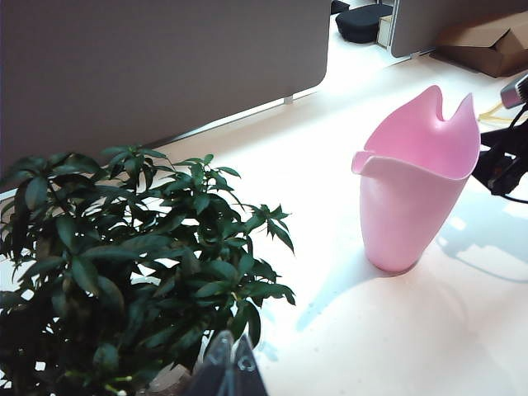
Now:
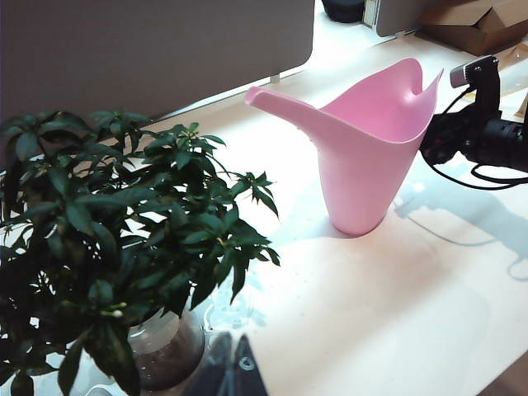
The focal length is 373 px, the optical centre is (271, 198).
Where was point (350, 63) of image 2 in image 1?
[364, 84]
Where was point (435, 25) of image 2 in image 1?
[451, 47]
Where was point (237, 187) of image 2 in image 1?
[251, 221]
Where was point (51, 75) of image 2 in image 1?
[66, 98]
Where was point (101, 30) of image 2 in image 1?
[116, 54]
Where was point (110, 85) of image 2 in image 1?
[124, 107]
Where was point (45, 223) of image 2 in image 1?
[51, 276]
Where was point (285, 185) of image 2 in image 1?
[298, 209]
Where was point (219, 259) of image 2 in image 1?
[233, 311]
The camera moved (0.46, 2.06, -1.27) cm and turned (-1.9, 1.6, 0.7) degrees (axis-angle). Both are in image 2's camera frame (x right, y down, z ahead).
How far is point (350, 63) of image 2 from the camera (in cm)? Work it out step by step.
In image 1: (364, 84)
Lens distortion: small
With the camera's turn undone = (364, 84) rotated by (1.9, -1.6, -0.7) degrees = (352, 70)
Parallax in y = 70 - 63 = 7 px, too small to triangulate
Depth by eye ≈ 94.6 cm
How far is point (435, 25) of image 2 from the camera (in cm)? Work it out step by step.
In image 1: (451, 47)
Lens distortion: small
With the camera's turn undone = (451, 47) rotated by (1.9, -1.6, -0.7) degrees = (439, 32)
Parallax in y = 32 - 25 = 7 px, too small to triangulate
Depth by eye ≈ 102.2 cm
